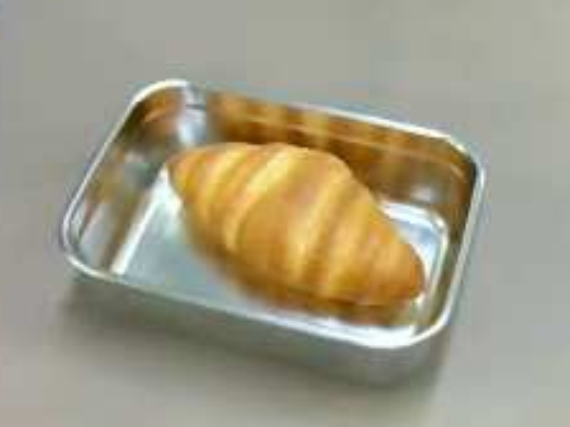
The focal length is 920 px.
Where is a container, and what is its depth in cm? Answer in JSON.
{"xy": [128, 209], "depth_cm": 47.3}
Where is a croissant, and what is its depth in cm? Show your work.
Position in the image: (286, 209)
Endpoints: (170, 174), (419, 257)
Span in pixels = √((419 − 170)² + (257 − 174)²) = 262 px
Physical span ≈ 13.5 cm
Distance = focal length × physical span ÷ span in pixels = 920 × 13.5 ÷ 262 = 47.4 cm
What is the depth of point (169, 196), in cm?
49.3
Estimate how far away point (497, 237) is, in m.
0.49
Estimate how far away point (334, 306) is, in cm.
45.5
